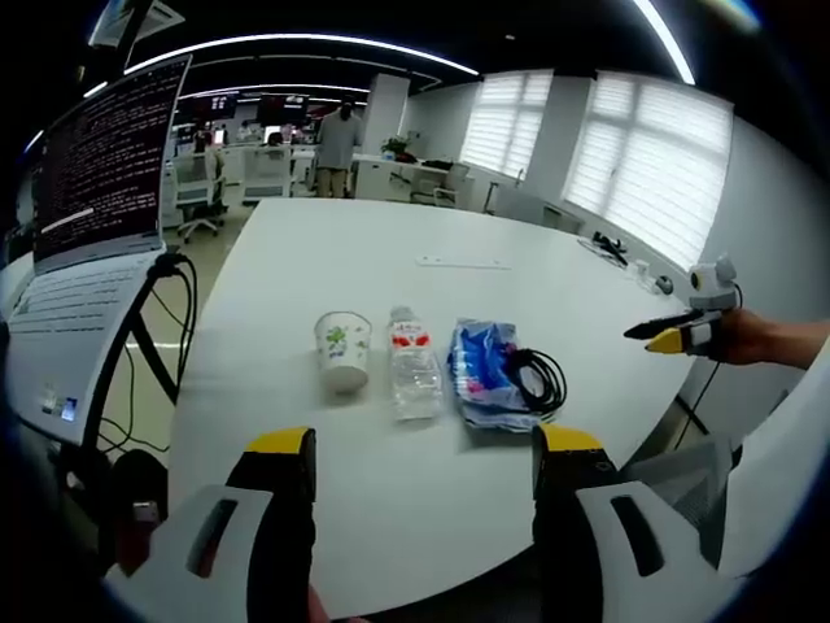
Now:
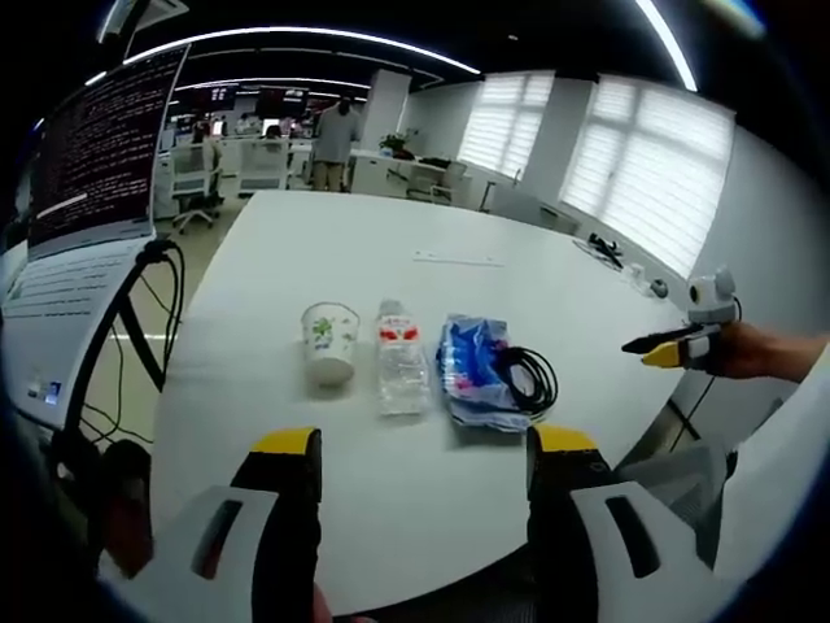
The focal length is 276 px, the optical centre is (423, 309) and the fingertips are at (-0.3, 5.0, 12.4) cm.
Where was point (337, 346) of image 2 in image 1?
[351, 354]
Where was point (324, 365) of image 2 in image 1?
[339, 373]
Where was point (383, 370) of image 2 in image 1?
[396, 376]
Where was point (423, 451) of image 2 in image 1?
[435, 454]
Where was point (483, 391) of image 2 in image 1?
[494, 393]
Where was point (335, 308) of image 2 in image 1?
[348, 316]
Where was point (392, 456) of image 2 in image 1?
[406, 460]
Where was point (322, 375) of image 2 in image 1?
[337, 383]
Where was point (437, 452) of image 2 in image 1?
[449, 455]
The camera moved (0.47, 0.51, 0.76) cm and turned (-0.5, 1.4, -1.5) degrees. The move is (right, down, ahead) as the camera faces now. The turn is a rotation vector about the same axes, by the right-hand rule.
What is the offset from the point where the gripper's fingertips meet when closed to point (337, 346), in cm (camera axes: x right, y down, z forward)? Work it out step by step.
Match in image 1: (351, 354)
Lens distortion: small
Without the rotation = (351, 354) rotated by (0.5, -1.4, 1.5) degrees = (343, 350)
Disparity in x = 343 − 337 = 6 px, too small to triangulate
Depth by eye ≈ 28.1 cm
Right of the camera ≈ -9.2 cm
Down from the camera ≈ 4.0 cm
Offset = (right, down, depth) − fingertips = (-9.2, 4.0, 28.1) − (-0.3, 5.0, 12.4) = (-8.9, -1.0, 15.7) cm
Is that point where the fingertips would close? no
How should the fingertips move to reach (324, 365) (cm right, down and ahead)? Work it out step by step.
Match in image 1: (339, 373)
Lens distortion: small
Without the rotation = (339, 373) rotated by (0.5, -1.4, 1.5) degrees = (330, 369)
Disparity in x = 330 − 324 = 6 px, too small to triangulate
Depth by eye ≈ 27.3 cm
Right of the camera ≈ -10.4 cm
Down from the camera ≈ 5.9 cm
Offset = (right, down, depth) − fingertips = (-10.4, 5.9, 27.3) − (-0.3, 5.0, 12.4) = (-10.1, 0.9, 14.9) cm
Is that point where the fingertips would close? no
